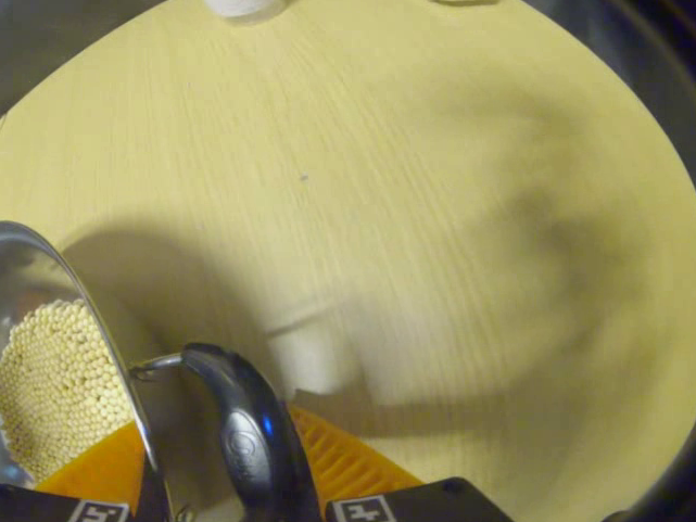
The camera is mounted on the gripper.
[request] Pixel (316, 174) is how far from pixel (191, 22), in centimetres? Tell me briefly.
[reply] The estimated distance from pixel (316, 174) to pixel (191, 22) is 24.4cm.
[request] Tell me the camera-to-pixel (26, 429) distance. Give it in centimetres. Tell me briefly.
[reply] Pixel (26, 429) sits 15.5cm from the camera.
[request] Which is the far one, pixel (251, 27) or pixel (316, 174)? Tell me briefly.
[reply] Between pixel (251, 27) and pixel (316, 174), the one lying at greater depth is pixel (251, 27).
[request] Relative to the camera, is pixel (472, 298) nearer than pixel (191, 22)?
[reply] Yes
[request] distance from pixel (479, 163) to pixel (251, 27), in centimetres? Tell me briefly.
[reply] In the real scene, pixel (479, 163) and pixel (251, 27) are separated by 21.3cm, point to point.
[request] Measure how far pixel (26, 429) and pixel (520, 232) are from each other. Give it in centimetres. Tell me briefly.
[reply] The Euclidean distance from pixel (26, 429) to pixel (520, 232) measures 36.8cm.
